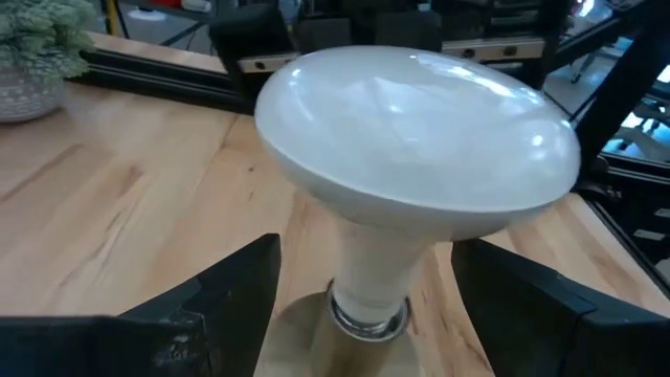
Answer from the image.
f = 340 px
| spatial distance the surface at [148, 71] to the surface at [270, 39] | 33.4 centimetres |
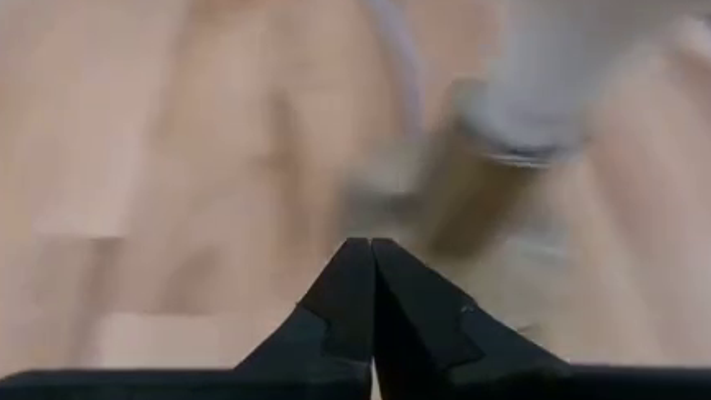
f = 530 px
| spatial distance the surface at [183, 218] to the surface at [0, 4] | 17.2 centimetres |
